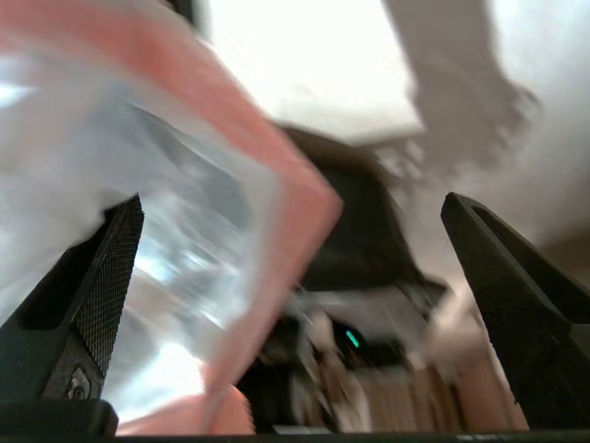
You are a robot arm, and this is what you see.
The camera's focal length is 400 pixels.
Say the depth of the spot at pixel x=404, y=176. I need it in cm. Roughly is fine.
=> 70 centimeters.
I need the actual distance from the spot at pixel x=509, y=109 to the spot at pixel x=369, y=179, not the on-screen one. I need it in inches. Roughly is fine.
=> 8 inches.
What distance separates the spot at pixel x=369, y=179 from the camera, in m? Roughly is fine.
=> 0.64 meters.
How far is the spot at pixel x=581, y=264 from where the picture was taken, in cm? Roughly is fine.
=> 94 centimeters.
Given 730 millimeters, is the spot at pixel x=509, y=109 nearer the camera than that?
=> Yes.
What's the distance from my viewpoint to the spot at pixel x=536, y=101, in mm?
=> 558 millimeters.
